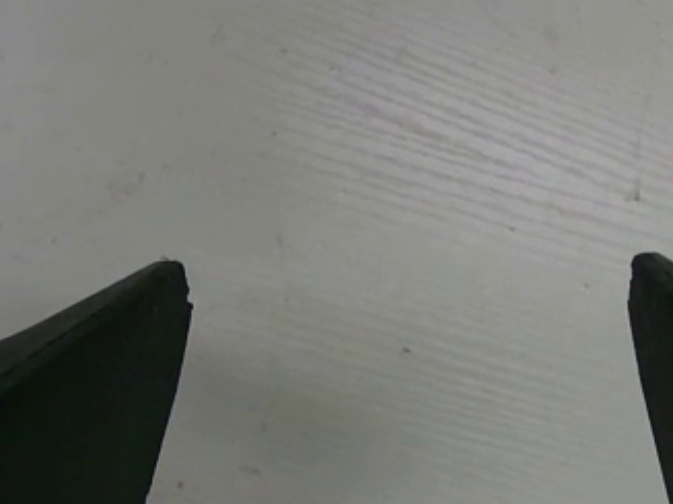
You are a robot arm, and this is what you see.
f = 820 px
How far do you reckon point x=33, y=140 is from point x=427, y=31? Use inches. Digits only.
5.4
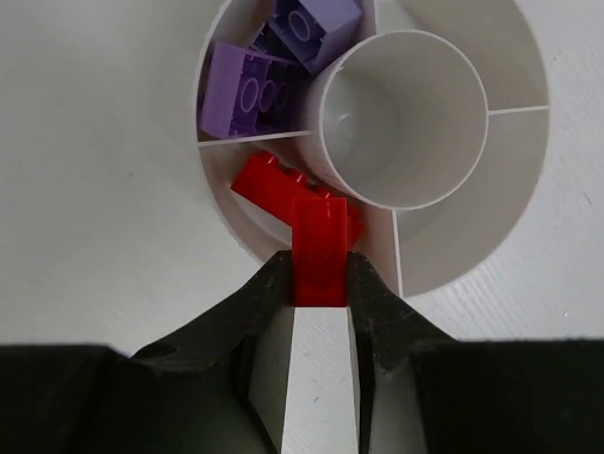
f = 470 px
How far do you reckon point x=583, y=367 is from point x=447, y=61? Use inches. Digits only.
5.9
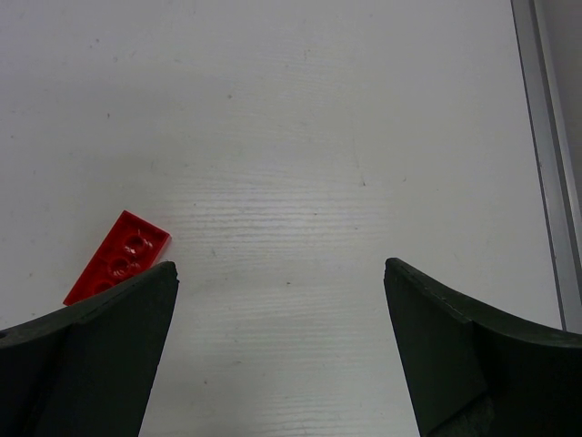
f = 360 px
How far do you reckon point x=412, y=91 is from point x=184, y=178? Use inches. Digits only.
8.2
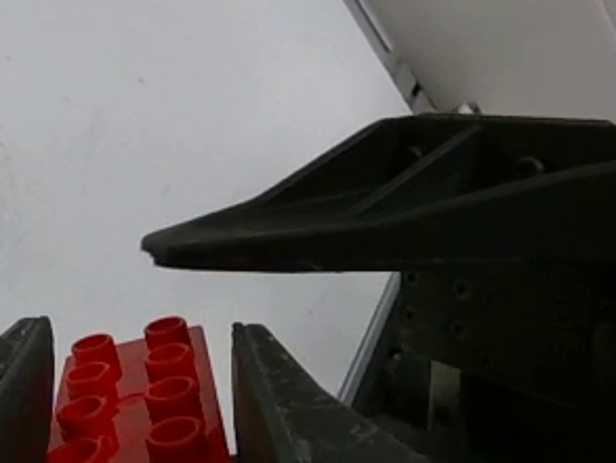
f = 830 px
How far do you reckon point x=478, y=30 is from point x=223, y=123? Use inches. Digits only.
12.4
